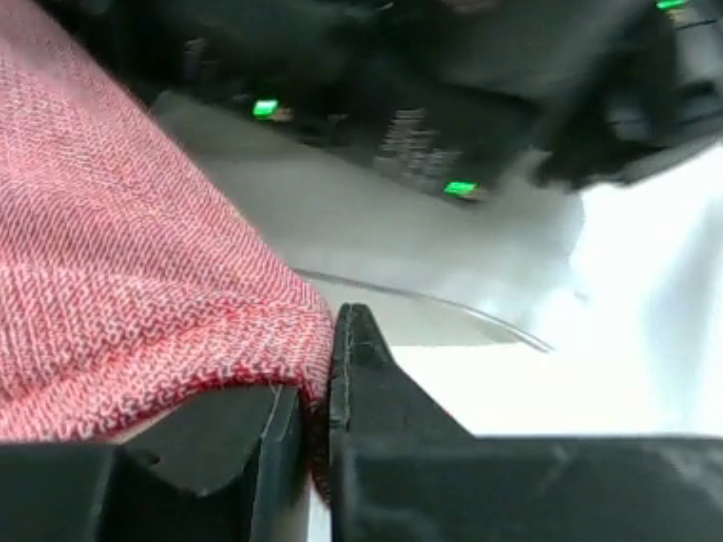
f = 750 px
farther object (point (x=596, y=40) | point (x=39, y=177)): Point (x=596, y=40)
point (x=257, y=350) observed depth: 106 mm
point (x=183, y=400) distance to camera: 101 mm
further back: point (x=703, y=166) or point (x=571, y=388): Point (x=703, y=166)
